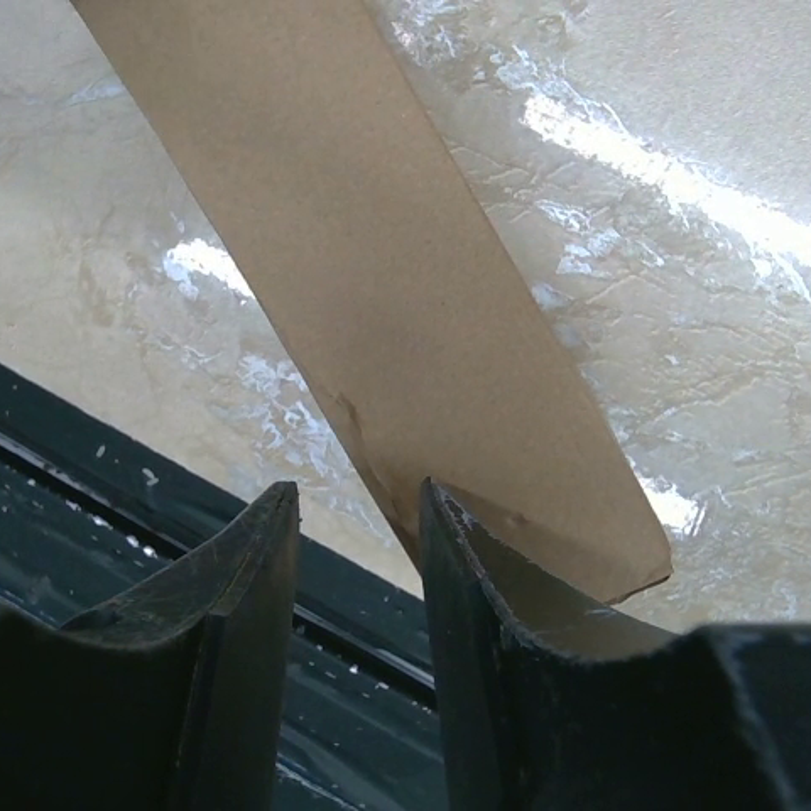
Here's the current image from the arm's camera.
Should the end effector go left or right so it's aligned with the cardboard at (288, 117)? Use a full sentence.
Compared with the jaws, the cardboard at (288, 117) is off to the left.
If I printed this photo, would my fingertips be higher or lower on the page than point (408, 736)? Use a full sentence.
The fingertips are higher in the photo.
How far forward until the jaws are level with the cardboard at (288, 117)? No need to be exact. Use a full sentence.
Depth-wise, along the approach, the cardboard at (288, 117) lies in front of the fingers by 6 cm.
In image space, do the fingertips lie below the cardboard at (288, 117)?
Yes.
